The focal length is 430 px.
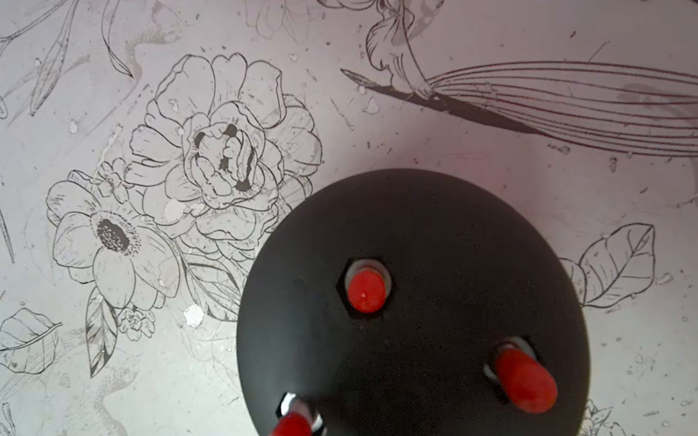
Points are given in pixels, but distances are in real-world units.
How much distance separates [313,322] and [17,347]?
0.242 m

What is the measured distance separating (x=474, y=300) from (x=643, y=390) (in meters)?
0.154

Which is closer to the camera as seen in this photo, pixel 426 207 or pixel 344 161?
pixel 426 207

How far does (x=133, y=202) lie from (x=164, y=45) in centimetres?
8.4

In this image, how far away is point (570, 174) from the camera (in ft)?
0.727

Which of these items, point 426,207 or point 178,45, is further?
point 178,45

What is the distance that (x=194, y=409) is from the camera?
0.235 metres

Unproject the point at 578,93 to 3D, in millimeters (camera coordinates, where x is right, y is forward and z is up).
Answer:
(101, 221, 52)

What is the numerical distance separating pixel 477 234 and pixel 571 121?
122mm

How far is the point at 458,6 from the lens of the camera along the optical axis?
0.732 ft

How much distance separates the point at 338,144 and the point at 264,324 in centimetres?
12.3

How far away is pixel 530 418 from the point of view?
115 millimetres

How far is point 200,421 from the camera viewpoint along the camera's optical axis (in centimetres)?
23.5

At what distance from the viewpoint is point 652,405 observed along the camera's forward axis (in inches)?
8.71

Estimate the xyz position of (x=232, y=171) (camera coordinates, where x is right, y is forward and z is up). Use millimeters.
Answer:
(-65, 231, 24)

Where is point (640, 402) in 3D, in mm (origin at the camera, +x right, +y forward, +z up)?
(130, 221, -80)

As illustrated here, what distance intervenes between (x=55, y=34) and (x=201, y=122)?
4.18 inches

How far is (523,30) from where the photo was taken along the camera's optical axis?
0.222 meters

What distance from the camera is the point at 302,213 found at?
0.138 m

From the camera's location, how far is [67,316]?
24.0 cm

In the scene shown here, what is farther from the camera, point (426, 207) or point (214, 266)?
point (214, 266)
